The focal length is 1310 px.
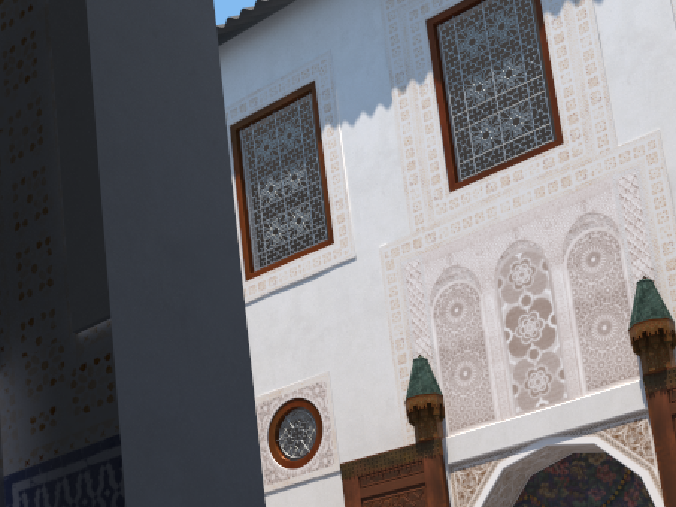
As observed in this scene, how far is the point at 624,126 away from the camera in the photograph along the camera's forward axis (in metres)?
6.29

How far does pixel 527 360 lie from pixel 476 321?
364 mm

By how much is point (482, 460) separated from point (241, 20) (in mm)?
3173

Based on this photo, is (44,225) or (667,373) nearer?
(44,225)

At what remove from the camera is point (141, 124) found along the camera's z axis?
3.37 ft

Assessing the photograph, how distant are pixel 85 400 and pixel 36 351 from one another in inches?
3.5

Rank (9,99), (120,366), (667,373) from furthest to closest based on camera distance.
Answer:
(667,373) → (9,99) → (120,366)

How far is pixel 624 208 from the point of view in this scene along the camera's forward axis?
6162mm

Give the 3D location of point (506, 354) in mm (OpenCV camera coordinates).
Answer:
(809, 482, 6336)

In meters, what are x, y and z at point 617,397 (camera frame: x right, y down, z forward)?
(1.25, 0.64, 5.90)

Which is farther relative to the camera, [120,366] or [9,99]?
[9,99]

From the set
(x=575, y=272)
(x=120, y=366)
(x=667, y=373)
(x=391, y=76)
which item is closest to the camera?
(x=120, y=366)

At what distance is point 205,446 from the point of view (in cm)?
96

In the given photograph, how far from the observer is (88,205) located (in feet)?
3.92

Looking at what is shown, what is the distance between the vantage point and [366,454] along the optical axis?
6.70 meters

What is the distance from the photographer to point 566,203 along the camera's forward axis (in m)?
6.36

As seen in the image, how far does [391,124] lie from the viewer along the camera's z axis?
716 cm

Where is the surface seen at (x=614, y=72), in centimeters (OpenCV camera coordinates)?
(127, -81, 640)

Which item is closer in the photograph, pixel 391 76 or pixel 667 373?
pixel 667 373

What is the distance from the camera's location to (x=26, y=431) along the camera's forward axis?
46.7 inches

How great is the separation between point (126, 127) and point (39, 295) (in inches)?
10.8

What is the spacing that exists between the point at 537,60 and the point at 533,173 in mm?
2396

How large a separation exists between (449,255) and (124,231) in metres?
5.77
